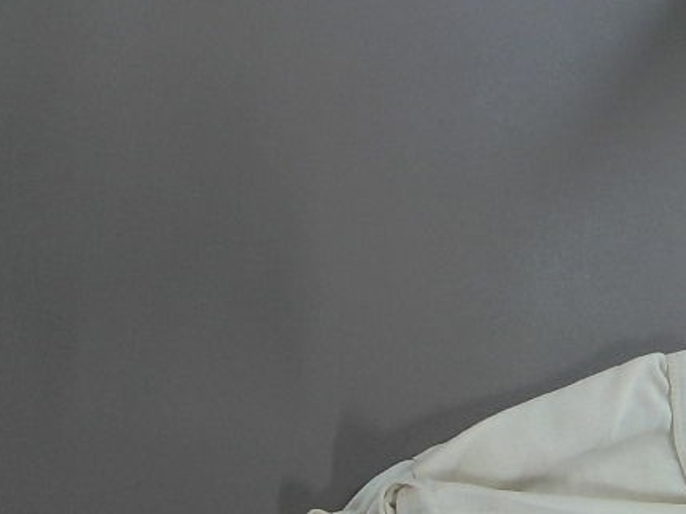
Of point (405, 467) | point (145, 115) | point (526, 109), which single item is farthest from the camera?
point (526, 109)

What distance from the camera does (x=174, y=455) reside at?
0.262 metres

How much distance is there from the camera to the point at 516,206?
1.037 feet

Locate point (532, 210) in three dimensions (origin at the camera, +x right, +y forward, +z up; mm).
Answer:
(82, 317, 20)

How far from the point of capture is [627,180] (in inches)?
12.99

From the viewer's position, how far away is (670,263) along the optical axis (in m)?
0.321

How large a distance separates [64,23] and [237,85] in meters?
0.072

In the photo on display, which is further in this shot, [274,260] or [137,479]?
[274,260]

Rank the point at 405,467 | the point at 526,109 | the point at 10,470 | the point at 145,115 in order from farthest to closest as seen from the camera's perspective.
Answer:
1. the point at 526,109
2. the point at 145,115
3. the point at 405,467
4. the point at 10,470

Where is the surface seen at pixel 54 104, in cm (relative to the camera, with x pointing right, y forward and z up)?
(-11.1, 29.3, 5.9)

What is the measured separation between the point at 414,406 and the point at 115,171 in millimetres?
146

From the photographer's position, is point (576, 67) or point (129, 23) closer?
point (129, 23)

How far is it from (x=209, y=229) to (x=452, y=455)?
0.127 meters

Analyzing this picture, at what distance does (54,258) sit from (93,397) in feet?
0.173

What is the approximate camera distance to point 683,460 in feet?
0.964

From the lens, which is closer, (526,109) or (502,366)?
(502,366)

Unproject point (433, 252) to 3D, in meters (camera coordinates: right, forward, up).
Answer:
(0.037, 0.303, 0.002)

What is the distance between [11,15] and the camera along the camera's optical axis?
0.301 m

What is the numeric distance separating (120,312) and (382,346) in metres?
0.098

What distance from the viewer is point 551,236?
0.315m

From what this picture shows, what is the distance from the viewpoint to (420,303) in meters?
0.295

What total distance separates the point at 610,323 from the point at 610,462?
0.188ft

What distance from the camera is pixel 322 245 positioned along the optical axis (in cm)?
29.5
